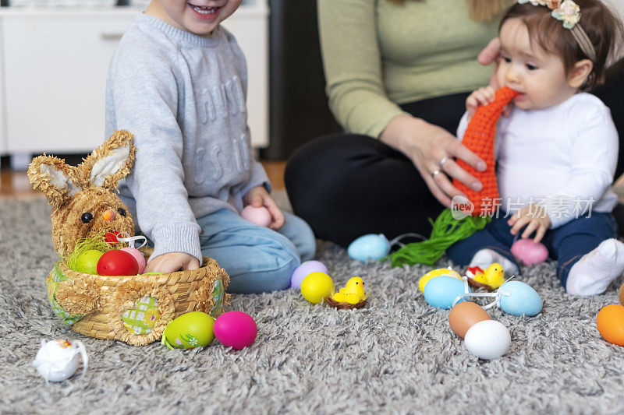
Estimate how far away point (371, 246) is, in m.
1.238
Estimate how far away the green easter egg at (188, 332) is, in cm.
79.5
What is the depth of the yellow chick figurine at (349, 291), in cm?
97.6
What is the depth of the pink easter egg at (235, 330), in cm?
78.9
